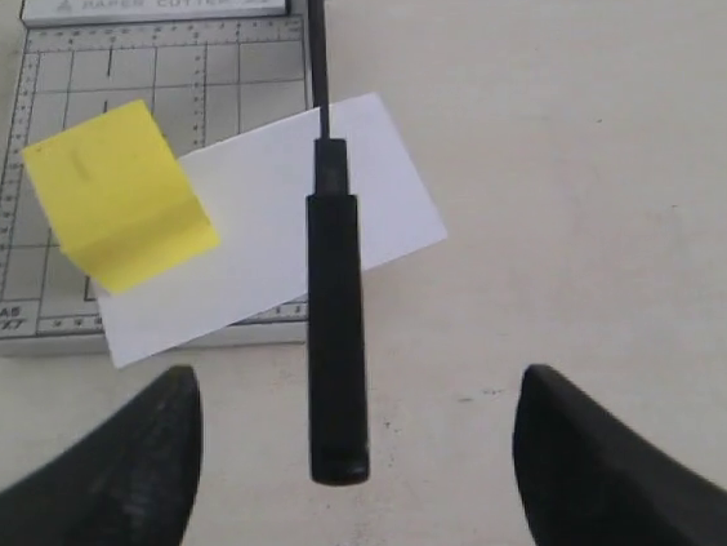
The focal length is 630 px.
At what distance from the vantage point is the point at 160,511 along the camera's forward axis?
9.9 cm

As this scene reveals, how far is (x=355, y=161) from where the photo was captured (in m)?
0.357

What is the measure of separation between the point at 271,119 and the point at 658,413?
0.870 ft

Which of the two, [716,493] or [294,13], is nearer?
[716,493]

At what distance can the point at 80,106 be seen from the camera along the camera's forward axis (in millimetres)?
371

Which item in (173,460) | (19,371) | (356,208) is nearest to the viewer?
(173,460)

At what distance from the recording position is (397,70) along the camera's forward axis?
42.5 centimetres

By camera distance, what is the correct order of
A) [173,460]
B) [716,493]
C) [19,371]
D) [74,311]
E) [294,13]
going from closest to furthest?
[716,493] < [173,460] < [74,311] < [19,371] < [294,13]

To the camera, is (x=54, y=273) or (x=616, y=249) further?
(x=616, y=249)

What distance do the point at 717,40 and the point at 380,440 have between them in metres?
0.348

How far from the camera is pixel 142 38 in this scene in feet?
1.279

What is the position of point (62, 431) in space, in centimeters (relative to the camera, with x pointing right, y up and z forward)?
(-15.9, -8.4, 34.4)

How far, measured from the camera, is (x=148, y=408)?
0.098m

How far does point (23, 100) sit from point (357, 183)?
0.205 metres

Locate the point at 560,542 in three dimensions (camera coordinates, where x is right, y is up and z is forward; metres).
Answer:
(0.030, -0.041, 0.101)

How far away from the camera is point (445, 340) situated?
357mm

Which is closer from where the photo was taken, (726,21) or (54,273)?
(54,273)

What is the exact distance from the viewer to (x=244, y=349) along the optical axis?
35.8 cm

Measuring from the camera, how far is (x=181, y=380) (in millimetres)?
108

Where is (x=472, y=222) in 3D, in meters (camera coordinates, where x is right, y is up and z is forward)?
(0.066, 0.030, 0.382)

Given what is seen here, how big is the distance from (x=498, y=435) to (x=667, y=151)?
0.208 m

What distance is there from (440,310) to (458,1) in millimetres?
231
